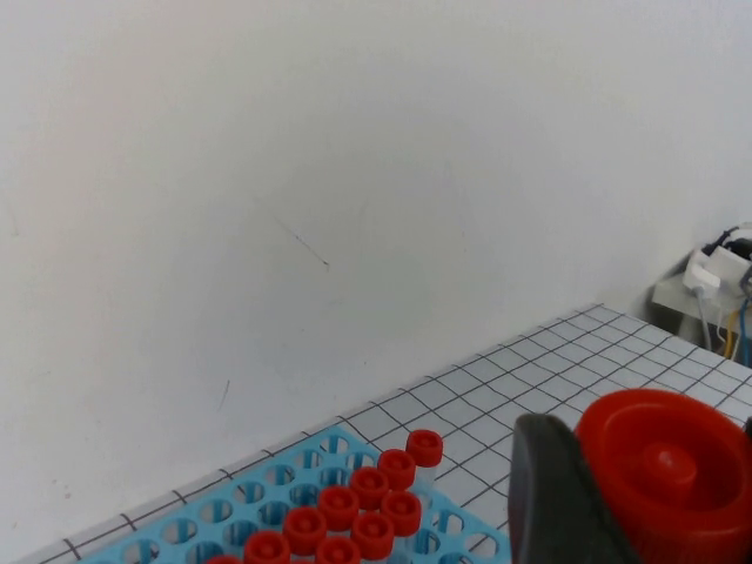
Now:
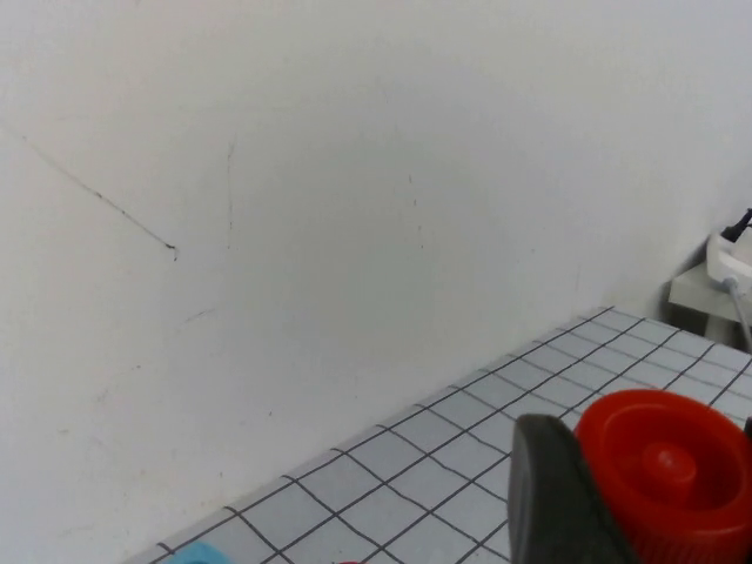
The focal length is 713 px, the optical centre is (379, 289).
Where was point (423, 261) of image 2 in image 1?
[465, 271]
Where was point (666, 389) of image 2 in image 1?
[628, 366]
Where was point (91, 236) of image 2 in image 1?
[290, 259]
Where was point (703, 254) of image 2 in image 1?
[685, 265]
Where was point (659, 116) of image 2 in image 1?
[645, 167]
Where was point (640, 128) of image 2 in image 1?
[629, 176]
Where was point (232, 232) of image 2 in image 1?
[356, 255]
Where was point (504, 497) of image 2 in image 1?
[506, 424]
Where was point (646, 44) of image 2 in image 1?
[635, 120]
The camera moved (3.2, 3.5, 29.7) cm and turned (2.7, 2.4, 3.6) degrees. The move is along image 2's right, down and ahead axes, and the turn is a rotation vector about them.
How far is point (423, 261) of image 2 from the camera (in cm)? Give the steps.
In image 1: (465, 271)
Lens distortion: small
Without the rotation = (465, 271) rotated by (-2.7, -2.4, -3.6) degrees = (435, 300)
Parallax in y = 300 - 261 = 39 px
Pixels from centre = 300 - 289 = 11 px
Depth = (focal length · move down - pixels from centre · move ahead) / parallax = (713 · 3.5 - 11 · 29.7) / 39 = (2495.5 - 326.7) / 39 = 2168.8 / 39 = 55.6 cm
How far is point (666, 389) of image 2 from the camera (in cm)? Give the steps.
In image 1: (628, 366)
Lens distortion: small
Without the rotation = (628, 366) rotated by (-2.7, -2.4, -3.6) degrees = (602, 384)
Parallax in x = 602 - 666 = -64 px
Pixels from centre = 602 - 379 = 223 px
Depth = (focal length · move right - pixels from centre · move ahead) / parallax = (713 · 3.2 - 223 · 29.7) / (-64) = (2281.6 - 6623.1) / (-64) = -4341.5 / (-64) = 67.8 cm
